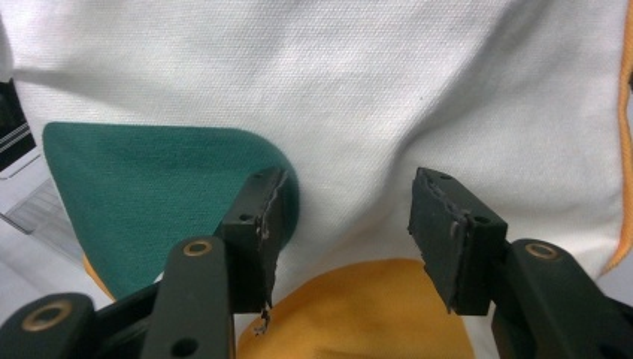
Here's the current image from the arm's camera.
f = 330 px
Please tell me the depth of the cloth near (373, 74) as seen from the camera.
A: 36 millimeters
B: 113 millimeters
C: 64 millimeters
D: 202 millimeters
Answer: B
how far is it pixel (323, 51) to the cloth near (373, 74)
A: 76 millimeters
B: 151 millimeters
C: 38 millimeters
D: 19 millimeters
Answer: D
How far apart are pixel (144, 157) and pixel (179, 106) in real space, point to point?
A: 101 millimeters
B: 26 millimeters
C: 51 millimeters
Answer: B
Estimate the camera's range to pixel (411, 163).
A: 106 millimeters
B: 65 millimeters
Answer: A
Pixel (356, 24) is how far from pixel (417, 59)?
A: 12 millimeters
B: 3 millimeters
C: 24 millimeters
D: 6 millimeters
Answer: C
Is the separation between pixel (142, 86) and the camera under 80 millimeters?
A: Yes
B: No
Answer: B
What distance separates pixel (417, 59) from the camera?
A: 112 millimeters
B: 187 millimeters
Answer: A
